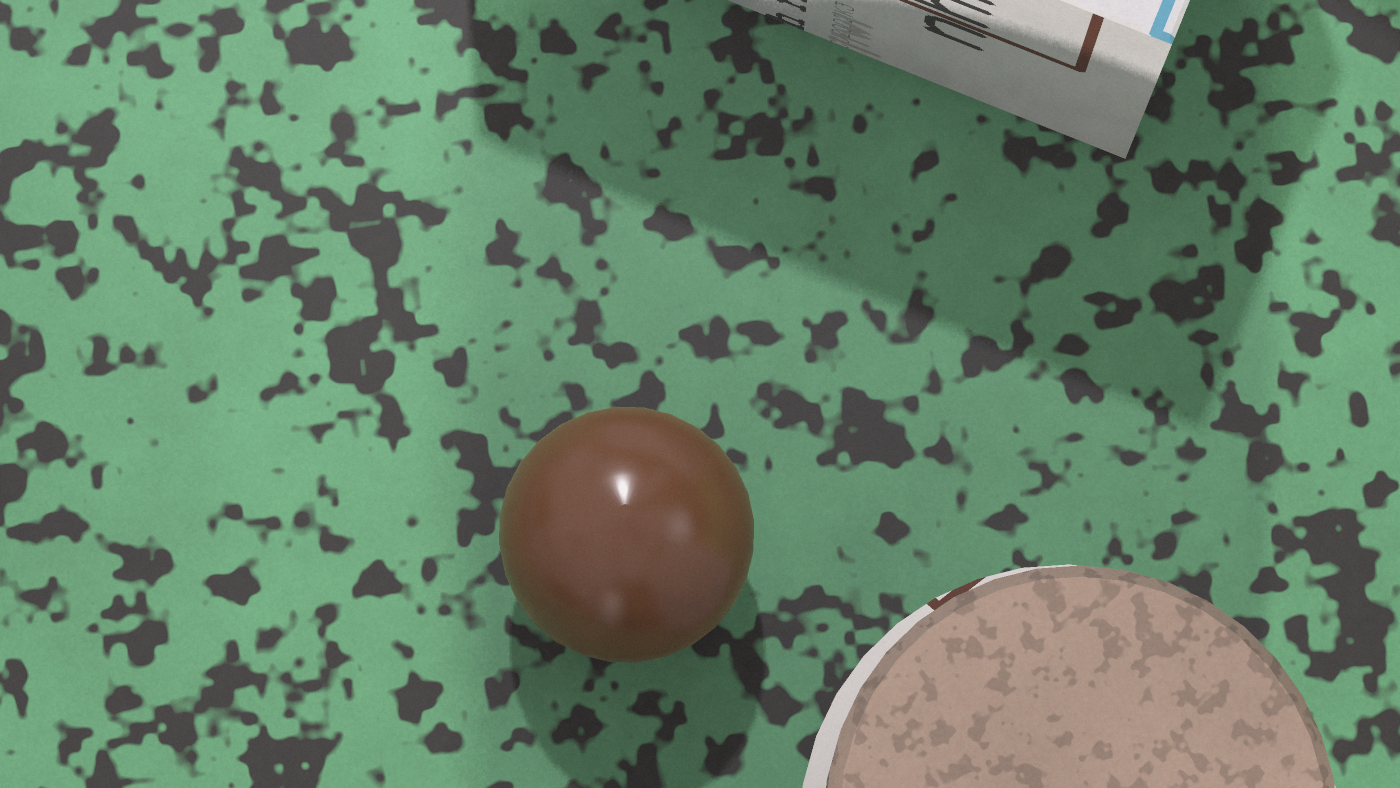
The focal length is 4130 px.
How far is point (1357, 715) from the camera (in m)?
0.71
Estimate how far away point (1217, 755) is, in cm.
59.8
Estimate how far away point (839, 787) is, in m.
0.60
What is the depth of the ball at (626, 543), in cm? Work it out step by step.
True size ~ 4.2 cm
Edges: (626, 407), (626, 661)
Apparent size = 661 - 407 = 254 px
Depth = focal length * true size / apparent size = 4130 * 4.2 / 254 = 68.3 cm
